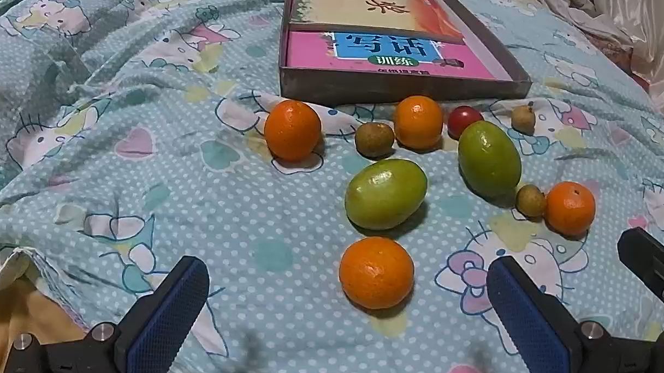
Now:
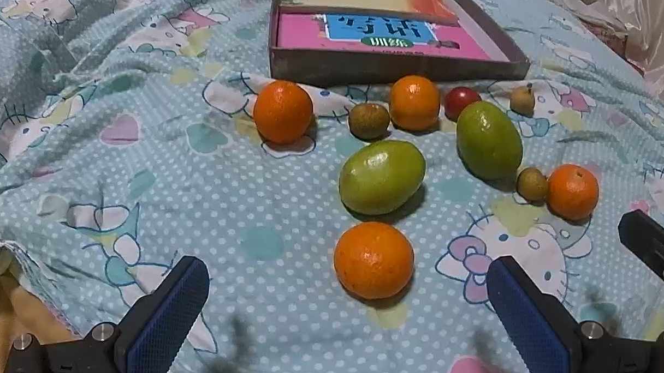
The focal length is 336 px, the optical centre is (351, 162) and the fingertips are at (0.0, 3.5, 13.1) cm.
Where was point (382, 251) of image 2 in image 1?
[385, 264]
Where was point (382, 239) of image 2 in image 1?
[385, 253]
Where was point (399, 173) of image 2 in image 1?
[402, 190]
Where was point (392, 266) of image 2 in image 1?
[394, 279]
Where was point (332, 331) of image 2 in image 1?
[336, 338]
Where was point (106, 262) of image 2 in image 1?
[123, 270]
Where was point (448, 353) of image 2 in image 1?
[445, 361]
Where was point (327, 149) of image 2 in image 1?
[334, 166]
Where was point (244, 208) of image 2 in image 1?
[255, 222]
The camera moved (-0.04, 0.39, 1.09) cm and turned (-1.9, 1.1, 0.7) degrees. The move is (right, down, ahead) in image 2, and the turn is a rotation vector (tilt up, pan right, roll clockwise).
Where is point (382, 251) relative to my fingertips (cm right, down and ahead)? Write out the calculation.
Same point in image 1: (385, 264)
Lens distortion: small
With the camera's turn undone = (385, 264) rotated by (1.9, -1.1, -0.7) degrees = (379, 251)
Disparity in x = 379 - 382 = -3 px, too small to triangulate
Depth by eye ≈ 14.6 cm
Right of the camera = (x - centre x) · depth / focal length = (382 - 351) · 14.6 / 336 = 1.3 cm
Down from the camera = (y - centre y) · depth / focal length = (251 - 162) · 14.6 / 336 = 3.9 cm
From the fingertips = (right, down, depth) - fingertips = (1.3, 3.9, 14.6) - (0.0, 3.5, 13.1) = (1.3, 0.4, 1.5) cm
If I closed now, would that point be between the fingertips? maybe
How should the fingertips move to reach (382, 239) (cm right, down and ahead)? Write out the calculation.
Same point in image 1: (385, 253)
Lens distortion: small
With the camera's turn undone = (385, 253) rotated by (1.9, -1.1, -0.7) degrees = (379, 241)
Disparity in x = 379 - 382 = -3 px, too small to triangulate
Depth by eye ≈ 15.0 cm
Right of the camera = (x - centre x) · depth / focal length = (382 - 351) · 15.0 / 336 = 1.4 cm
Down from the camera = (y - centre y) · depth / focal length = (239 - 162) · 15.0 / 336 = 3.4 cm
From the fingertips = (right, down, depth) - fingertips = (1.4, 3.4, 15.0) - (0.0, 3.5, 13.1) = (1.4, -0.1, 1.9) cm
If I closed now, would that point be between the fingertips? no
